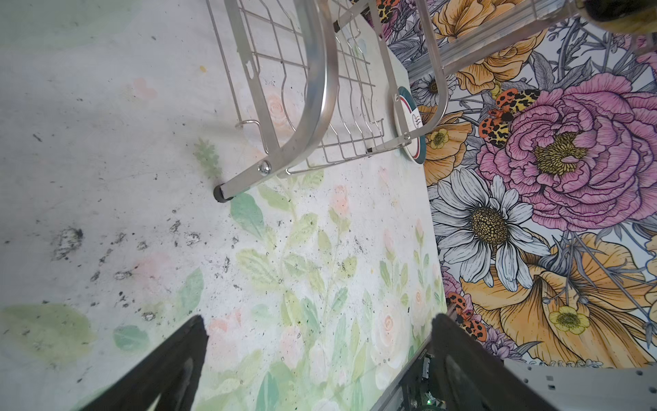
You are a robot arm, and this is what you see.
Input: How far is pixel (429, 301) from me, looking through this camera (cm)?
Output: 55.7 cm
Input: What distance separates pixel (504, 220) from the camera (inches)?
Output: 25.4 in
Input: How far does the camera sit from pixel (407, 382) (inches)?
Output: 15.8 in
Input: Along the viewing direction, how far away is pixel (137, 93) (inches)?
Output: 7.0 in
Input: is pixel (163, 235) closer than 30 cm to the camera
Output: Yes
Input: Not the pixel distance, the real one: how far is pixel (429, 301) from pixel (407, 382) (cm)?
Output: 20.3 cm
